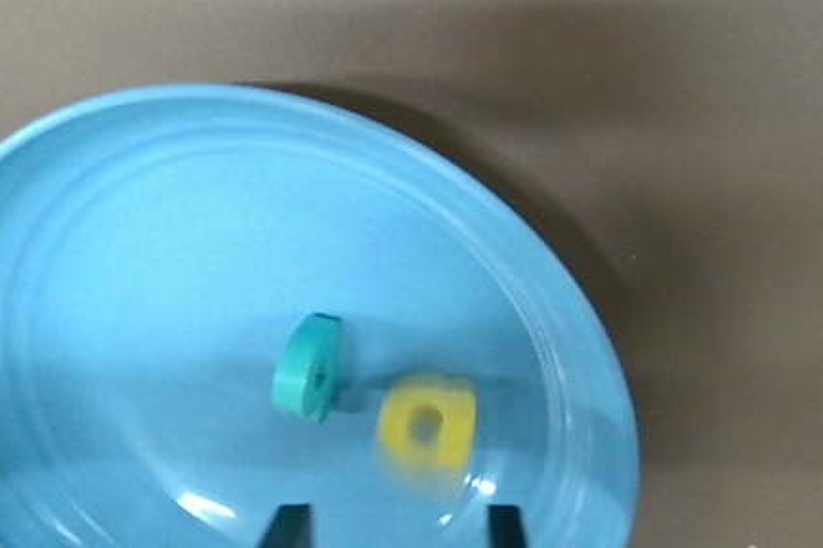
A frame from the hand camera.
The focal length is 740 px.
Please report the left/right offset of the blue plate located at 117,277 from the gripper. Left by 3.1in
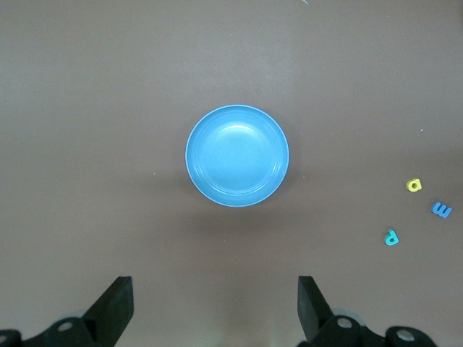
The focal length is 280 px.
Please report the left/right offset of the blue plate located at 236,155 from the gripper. Right by 0.6in
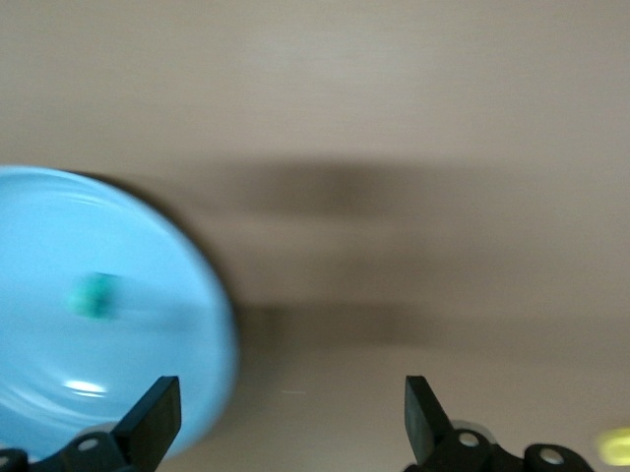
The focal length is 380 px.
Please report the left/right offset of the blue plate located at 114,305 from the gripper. Left by 4.6in
